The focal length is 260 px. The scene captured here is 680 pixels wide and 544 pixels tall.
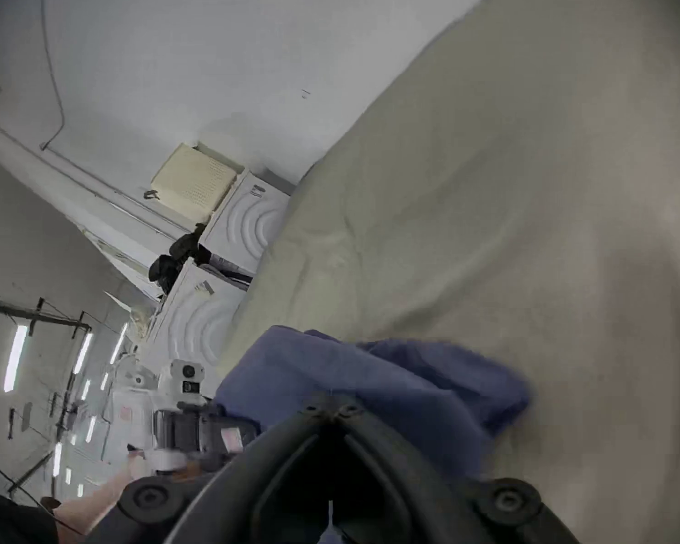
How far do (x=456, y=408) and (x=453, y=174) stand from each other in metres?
0.194

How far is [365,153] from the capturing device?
51.1cm

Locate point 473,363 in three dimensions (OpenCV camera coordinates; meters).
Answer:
(0.068, 0.045, 0.115)

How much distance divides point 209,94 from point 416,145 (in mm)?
1376

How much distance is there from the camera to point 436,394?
103 millimetres

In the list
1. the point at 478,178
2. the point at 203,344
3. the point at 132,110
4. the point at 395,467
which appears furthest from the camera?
the point at 132,110

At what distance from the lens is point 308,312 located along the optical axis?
351 mm

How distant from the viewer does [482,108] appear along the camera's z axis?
0.687 ft

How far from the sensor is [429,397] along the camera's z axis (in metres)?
0.103

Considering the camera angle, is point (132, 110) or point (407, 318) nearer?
point (407, 318)

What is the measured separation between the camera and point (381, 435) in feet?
0.234

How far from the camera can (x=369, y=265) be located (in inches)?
10.61

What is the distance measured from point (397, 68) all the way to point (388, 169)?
0.797 metres

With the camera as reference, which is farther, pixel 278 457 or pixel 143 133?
pixel 143 133

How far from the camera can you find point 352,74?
87.6 cm

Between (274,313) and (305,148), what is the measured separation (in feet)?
3.643

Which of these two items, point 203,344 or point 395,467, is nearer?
point 395,467

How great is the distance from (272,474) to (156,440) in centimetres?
22.6

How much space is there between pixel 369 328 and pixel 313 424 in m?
0.143

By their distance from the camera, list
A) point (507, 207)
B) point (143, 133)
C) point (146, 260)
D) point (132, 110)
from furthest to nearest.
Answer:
1. point (146, 260)
2. point (143, 133)
3. point (132, 110)
4. point (507, 207)

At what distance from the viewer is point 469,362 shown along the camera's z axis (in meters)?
0.116

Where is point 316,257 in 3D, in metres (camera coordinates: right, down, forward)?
(-0.040, -0.024, 0.437)

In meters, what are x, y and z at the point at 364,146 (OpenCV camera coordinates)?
(0.057, -0.294, 0.565)
